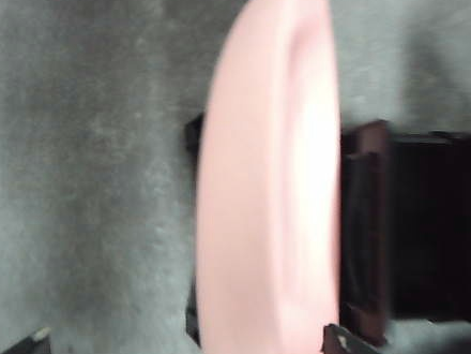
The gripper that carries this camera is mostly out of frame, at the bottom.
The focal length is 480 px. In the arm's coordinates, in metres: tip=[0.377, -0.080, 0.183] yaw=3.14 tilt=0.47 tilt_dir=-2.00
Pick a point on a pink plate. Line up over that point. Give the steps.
Pink plate: pixel (271, 247)
Spot straight below the gripper: (134, 294)
Error right in the image ~ 0.019 m
Error up in the image ~ 0.024 m
Image right, in the arm's axes = (cos(yaw), sin(yaw)) = (cos(3.14), sin(3.14)) = (-1.000, 0.002)
Image up, in the arm's axes = (-sin(yaw), cos(yaw)) = (-0.002, -1.000)
Move = error right * image right + error up * image up = 0.019 * (-1.000, 0.002) + 0.024 * (-0.002, -1.000) = (-0.019, -0.024) m
Goal = tip + move = (0.377, -0.080) + (-0.019, -0.024) = (0.358, -0.104) m
Distance to move = sqrt((-0.019)**2 + (-0.024)**2) = 0.031 m
Lined up before the move (within 0.02 m)? 0.031 >= 0.02, so no
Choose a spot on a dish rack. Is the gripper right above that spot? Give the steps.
Dish rack: pixel (437, 236)
Spot straight below the gripper: (134, 294)
Error right in the image ~ 0.184 m
Error up in the image ~ 0.032 m
Image right, in the arm's axes = (cos(yaw), sin(yaw)) = (cos(3.14), sin(3.14)) = (-1.000, 0.002)
Image up, in the arm's axes = (-sin(yaw), cos(yaw)) = (-0.002, -1.000)
Move = error right * image right + error up * image up = 0.184 * (-1.000, 0.002) + 0.032 * (-0.002, -1.000) = (-0.184, -0.032) m
Goal = tip + move = (0.377, -0.080) + (-0.184, -0.032) = (0.193, -0.112) m
Distance to move = sqrt((-0.184)**2 + (-0.032)**2) = 0.187 m
Lined up (within 0.02 m)? 0.187 >= 0.02, so no
